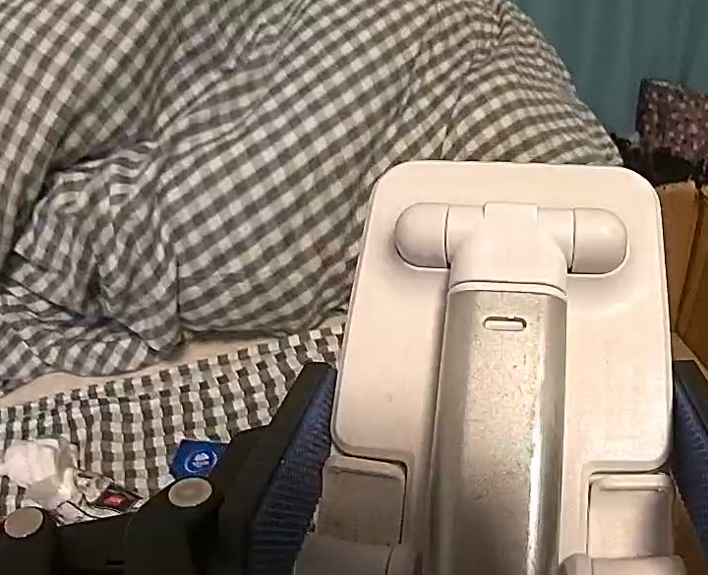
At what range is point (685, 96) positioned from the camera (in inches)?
64.37

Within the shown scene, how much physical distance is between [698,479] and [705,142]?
193.5cm

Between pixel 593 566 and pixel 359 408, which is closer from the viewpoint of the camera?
pixel 593 566

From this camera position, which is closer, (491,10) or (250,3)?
(250,3)

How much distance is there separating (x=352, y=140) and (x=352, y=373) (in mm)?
387

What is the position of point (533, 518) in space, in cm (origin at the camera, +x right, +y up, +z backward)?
(2.6, -3.7, -8.8)

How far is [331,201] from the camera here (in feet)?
1.575

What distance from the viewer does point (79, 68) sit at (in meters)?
0.416

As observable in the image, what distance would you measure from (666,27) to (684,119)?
1.014 ft

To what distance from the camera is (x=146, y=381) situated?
1.689ft

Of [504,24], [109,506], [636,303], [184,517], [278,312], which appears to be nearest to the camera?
[184,517]

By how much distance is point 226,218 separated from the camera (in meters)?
0.460

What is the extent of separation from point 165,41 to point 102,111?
0.079 meters

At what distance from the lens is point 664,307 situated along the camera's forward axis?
0.105 metres

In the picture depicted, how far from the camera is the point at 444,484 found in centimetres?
9.4

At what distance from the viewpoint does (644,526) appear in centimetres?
9.3

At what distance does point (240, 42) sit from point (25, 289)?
0.298 m

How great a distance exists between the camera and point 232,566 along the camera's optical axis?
74 millimetres

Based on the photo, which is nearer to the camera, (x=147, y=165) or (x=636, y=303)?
(x=636, y=303)

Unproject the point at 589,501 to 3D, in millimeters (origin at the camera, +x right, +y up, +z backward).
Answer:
(39, -39, -96)

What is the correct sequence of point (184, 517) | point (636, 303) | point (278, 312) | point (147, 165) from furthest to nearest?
1. point (278, 312)
2. point (147, 165)
3. point (636, 303)
4. point (184, 517)

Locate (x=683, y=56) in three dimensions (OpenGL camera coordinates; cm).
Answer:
(106.8, 76.1, -167.9)

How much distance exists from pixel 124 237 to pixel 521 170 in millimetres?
388
